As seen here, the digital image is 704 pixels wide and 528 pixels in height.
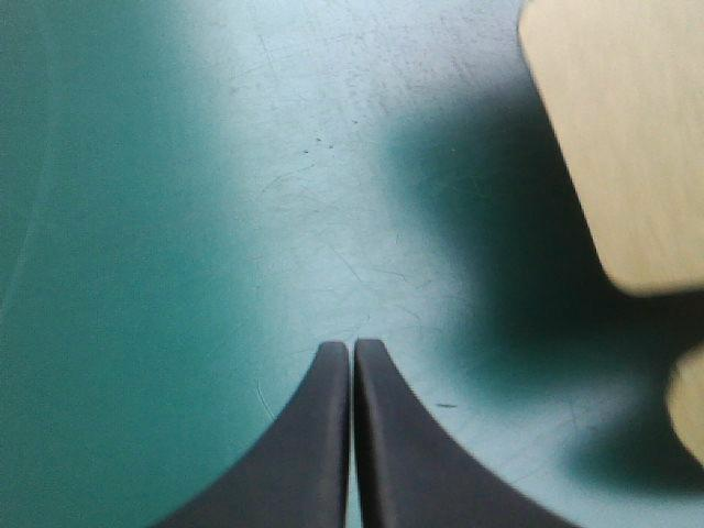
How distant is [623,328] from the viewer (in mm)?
285

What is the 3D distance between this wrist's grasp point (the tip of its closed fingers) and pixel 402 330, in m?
0.167

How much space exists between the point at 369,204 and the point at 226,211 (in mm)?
87

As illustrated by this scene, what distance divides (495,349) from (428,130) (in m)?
0.161

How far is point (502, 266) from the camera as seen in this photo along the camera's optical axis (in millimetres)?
307

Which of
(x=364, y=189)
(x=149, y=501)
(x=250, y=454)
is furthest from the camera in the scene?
(x=364, y=189)

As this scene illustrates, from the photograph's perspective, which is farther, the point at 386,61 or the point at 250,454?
the point at 386,61

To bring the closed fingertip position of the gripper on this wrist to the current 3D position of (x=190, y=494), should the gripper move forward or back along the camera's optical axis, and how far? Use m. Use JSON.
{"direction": "forward", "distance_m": 0.118}

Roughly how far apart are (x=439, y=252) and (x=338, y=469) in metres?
0.247

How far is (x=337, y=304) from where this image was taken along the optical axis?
0.292 meters

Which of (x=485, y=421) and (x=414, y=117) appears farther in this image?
(x=414, y=117)

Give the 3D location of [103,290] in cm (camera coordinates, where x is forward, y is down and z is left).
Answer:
(29.5, 2.9, 13.1)

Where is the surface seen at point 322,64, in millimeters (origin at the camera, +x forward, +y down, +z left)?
(410, -130, 19)

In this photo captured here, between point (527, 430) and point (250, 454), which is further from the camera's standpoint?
point (527, 430)

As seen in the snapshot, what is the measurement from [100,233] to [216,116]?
113mm

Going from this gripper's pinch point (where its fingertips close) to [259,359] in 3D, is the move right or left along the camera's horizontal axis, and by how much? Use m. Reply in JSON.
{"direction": "left", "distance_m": 0.046}

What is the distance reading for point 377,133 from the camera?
1.207ft

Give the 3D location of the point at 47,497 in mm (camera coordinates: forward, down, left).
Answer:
(236, 112, 129)

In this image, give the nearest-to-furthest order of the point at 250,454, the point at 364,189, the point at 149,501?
the point at 250,454, the point at 149,501, the point at 364,189

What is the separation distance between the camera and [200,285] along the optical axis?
0.977 ft

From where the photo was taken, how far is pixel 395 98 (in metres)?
0.389

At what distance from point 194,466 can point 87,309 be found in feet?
0.341

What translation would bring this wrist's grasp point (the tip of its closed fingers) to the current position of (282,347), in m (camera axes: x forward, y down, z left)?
(0.157, 0.025, 0.035)

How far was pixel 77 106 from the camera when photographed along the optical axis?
0.378 metres

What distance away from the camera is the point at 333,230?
32.1 cm

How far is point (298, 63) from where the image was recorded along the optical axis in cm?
40.9

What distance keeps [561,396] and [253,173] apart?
21.7 cm
